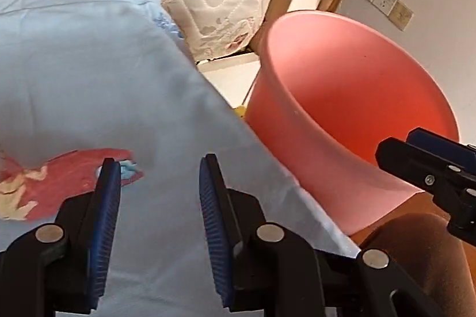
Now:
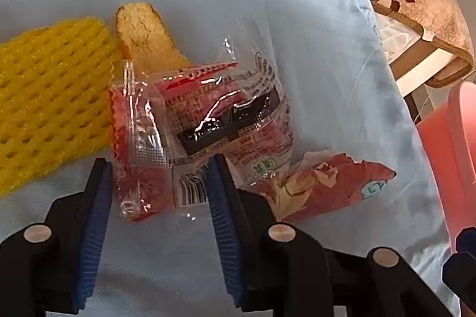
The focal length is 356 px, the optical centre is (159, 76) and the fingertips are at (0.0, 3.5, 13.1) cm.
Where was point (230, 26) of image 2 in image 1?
out of view
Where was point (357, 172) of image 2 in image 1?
[65, 163]
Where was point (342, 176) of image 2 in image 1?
[48, 170]
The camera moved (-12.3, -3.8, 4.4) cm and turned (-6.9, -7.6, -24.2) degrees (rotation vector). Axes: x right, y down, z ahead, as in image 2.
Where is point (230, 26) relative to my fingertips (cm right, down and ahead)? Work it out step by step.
Same point in image 1: out of view, so can't triangulate
Depth ≈ 20.4 cm
Right of the camera = (x - centre x) * depth / focal length = (230 - 159) * 20.4 / 356 = 4.1 cm
Down from the camera = (y - centre y) * depth / focal length = (26 - 76) * 20.4 / 356 = -2.9 cm
Offset = (right, down, depth) - fingertips = (4.1, -2.9, 20.4) - (0.0, 3.5, 13.1) = (4.1, -6.4, 7.3) cm
Between the fingers? no
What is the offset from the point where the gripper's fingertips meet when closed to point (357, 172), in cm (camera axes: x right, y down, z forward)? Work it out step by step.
Same point in image 1: (65, 163)
Lens distortion: too large to triangulate
Depth ≈ 14.0 cm
Right of the camera ≈ 9.0 cm
Down from the camera ≈ 4.4 cm
Offset = (right, down, depth) - fingertips = (9.0, 4.4, 14.0) - (0.0, 3.5, 13.1) = (9.0, 0.9, 0.9) cm
Between the fingers? no
